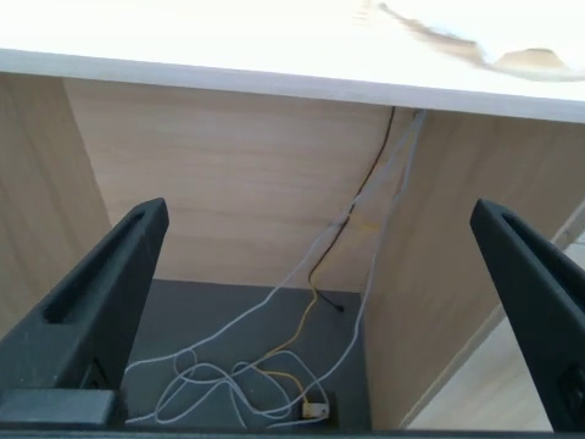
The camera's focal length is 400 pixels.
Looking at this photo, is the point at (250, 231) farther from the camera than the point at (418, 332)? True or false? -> True
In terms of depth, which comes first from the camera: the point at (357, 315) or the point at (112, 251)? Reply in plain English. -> The point at (112, 251) is closer to the camera.
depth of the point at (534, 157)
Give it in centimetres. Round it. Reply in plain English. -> It's roughly 48 centimeters from the lens.
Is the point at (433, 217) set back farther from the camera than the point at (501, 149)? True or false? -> True
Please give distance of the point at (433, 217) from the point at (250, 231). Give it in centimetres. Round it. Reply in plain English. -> It's about 51 centimeters.
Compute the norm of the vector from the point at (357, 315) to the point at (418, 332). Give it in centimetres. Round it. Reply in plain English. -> About 44 centimeters, straight-line.
